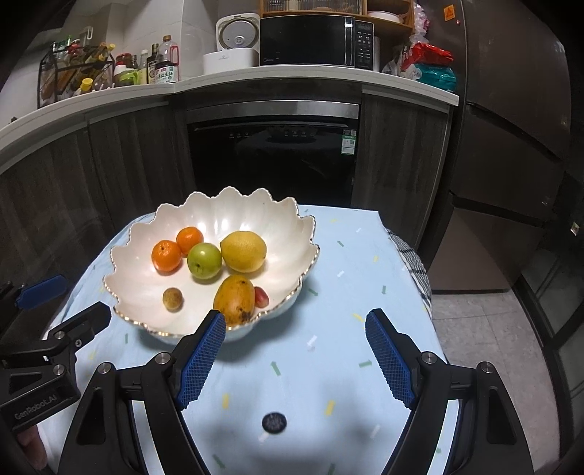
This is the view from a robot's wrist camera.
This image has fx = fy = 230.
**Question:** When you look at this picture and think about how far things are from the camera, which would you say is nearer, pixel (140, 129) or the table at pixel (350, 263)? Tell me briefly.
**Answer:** Closer: the table at pixel (350, 263)

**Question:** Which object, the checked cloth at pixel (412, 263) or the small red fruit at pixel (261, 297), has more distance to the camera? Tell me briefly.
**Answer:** The checked cloth is deeper.

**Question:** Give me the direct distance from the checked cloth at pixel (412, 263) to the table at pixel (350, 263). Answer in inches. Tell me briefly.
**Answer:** Close to 4.2 inches.

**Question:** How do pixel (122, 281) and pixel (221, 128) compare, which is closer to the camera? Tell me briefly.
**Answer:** It looks like pixel (122, 281) is nearer.

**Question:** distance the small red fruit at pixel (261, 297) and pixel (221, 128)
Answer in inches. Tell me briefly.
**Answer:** Around 25.7 inches.

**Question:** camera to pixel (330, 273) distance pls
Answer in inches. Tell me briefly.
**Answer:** It's about 12.2 inches away.

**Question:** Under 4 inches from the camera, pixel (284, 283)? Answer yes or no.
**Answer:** No

